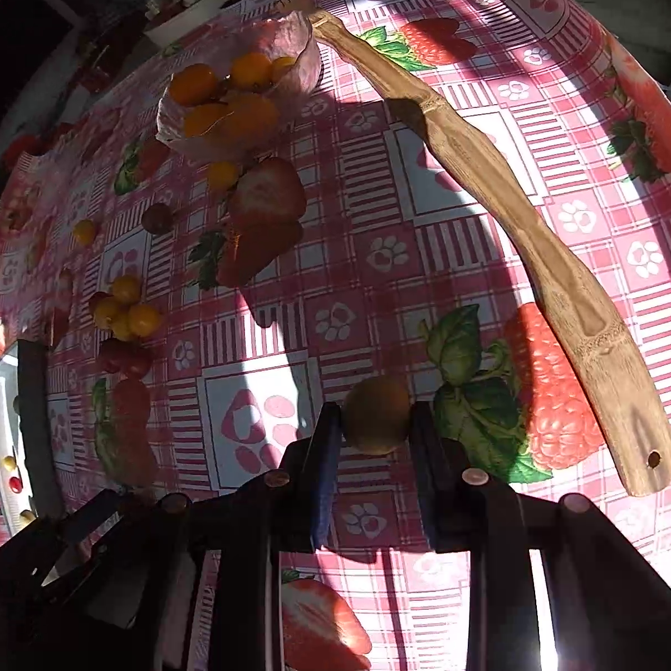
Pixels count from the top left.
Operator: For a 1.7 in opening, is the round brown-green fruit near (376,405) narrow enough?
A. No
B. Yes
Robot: B
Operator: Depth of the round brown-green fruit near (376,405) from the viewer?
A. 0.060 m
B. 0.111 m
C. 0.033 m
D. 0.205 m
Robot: B
